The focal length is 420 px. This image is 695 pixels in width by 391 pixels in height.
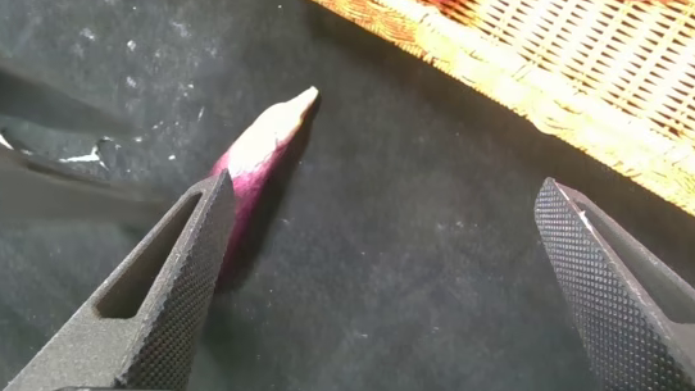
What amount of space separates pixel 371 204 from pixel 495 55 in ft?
0.40

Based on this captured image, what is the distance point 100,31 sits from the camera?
0.35 metres

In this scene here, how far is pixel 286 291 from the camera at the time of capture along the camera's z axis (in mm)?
294

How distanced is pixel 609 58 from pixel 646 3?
37 millimetres

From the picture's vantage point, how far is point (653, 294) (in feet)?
0.28

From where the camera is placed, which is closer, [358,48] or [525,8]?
[525,8]

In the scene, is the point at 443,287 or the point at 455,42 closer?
the point at 455,42

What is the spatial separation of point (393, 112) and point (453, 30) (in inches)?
3.20

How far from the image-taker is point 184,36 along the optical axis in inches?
12.90

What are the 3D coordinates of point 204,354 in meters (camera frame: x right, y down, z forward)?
(-0.107, 0.119, 0.308)

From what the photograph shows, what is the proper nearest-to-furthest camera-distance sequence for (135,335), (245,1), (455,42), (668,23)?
(135,335), (455,42), (668,23), (245,1)

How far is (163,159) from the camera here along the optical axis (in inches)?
12.83

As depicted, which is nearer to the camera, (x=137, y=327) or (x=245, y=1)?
(x=137, y=327)

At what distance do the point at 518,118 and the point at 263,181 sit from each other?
16.9 centimetres

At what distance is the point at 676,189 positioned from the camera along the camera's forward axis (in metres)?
0.22

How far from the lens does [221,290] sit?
0.31m

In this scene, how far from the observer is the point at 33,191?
0.19 meters

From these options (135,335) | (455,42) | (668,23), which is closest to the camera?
(135,335)

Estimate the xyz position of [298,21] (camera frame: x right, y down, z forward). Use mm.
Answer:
(-35, -125, 304)

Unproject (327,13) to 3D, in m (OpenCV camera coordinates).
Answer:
(-0.014, -0.128, 0.298)

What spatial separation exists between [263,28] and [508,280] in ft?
0.80

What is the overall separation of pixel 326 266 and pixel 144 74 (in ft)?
0.69

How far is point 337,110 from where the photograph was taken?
11.49 inches
